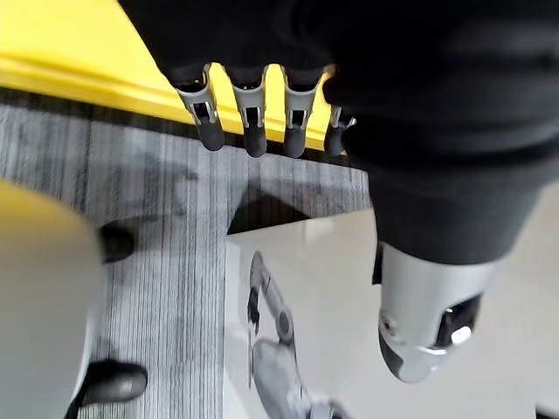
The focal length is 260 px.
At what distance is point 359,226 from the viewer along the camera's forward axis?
22.4 centimetres

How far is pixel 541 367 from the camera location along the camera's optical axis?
0.384 feet

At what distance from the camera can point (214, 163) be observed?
1.937ft

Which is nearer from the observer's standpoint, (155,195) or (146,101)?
(146,101)

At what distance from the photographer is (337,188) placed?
71.6 centimetres

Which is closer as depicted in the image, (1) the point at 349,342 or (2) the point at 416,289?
(2) the point at 416,289

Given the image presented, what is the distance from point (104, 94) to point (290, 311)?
1.262 ft

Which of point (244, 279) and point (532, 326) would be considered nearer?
point (532, 326)

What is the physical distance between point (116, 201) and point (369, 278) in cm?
49.4

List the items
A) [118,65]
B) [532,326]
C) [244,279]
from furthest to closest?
1. [244,279]
2. [118,65]
3. [532,326]

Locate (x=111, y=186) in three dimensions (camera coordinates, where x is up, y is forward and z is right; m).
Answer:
(0.058, 0.498, -0.337)

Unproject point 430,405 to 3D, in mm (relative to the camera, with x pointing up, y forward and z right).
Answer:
(-115, 159, 87)

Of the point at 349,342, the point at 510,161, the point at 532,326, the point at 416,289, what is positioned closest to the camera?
the point at 510,161

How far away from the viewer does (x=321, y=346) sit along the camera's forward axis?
0.840 feet

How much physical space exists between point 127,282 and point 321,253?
40.4 centimetres

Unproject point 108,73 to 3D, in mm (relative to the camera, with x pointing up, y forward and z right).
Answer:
(183, 334, -230)

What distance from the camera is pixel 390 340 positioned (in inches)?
3.84

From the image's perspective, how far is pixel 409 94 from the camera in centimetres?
4.8

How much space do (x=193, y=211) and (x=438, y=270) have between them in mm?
547

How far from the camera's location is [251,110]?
0.153 metres

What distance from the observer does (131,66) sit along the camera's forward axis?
1.103 ft

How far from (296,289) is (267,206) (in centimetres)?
34.8
